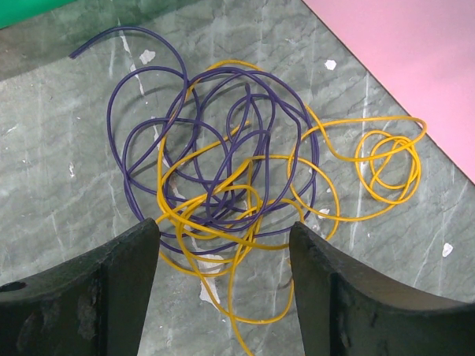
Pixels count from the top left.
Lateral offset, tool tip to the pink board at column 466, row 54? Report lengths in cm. 16.8cm to the right, roughly.
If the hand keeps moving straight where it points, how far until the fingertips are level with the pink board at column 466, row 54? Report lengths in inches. 5.7in from the fingertips.
